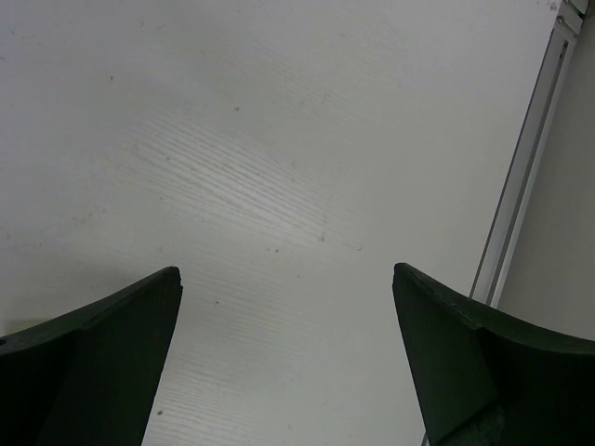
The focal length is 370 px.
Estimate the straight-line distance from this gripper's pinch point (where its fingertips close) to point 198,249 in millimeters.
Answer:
139

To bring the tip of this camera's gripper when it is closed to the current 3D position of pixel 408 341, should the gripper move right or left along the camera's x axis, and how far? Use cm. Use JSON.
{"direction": "right", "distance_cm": 4.3}

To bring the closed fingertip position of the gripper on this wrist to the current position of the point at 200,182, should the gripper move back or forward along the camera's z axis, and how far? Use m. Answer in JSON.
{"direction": "forward", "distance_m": 0.120}

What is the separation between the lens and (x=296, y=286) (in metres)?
0.300

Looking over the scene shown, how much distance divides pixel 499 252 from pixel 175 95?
0.367 metres

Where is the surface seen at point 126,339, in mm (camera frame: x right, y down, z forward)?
(-49, 32, 103)

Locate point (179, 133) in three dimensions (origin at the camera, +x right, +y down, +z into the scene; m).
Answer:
(-0.086, -0.066, 0.263)

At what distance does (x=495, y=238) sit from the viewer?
40.2 centimetres

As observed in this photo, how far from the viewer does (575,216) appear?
0.396 meters

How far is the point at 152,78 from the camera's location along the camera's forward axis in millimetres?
255

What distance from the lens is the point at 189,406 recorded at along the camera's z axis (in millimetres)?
269

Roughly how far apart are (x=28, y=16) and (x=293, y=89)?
7.07 inches

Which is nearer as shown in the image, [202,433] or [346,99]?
[202,433]

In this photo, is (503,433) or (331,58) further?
(331,58)

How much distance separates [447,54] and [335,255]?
230 millimetres

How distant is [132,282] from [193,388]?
0.091 metres

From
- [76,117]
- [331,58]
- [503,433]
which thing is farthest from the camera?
[331,58]

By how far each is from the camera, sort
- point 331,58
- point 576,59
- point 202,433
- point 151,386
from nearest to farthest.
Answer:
point 151,386 < point 202,433 < point 331,58 < point 576,59

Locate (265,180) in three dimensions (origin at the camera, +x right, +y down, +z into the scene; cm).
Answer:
(-2.7, -3.5, 28.8)

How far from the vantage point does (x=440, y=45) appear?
35.4 centimetres

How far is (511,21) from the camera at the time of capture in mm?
393

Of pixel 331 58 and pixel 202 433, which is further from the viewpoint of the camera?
pixel 331 58

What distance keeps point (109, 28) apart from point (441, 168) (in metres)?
0.299

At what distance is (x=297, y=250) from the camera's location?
29.9cm

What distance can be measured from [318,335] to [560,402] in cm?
26.2

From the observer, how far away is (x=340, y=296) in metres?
0.316

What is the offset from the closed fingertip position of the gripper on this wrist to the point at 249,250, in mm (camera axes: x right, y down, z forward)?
(-33, 0, 135)
